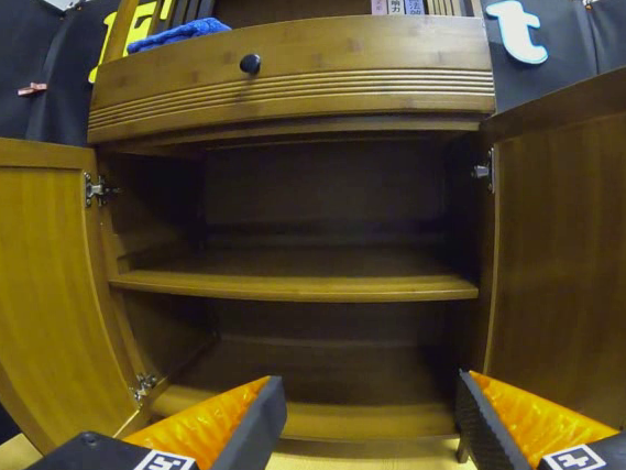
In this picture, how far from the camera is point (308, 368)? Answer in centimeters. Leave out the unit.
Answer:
72.6
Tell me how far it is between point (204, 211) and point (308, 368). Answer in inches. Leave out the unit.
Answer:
18.9
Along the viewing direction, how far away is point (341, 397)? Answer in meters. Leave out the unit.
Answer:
0.602
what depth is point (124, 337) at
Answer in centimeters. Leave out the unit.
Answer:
51.8
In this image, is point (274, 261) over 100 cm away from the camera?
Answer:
No.
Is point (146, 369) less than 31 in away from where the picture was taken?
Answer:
Yes.
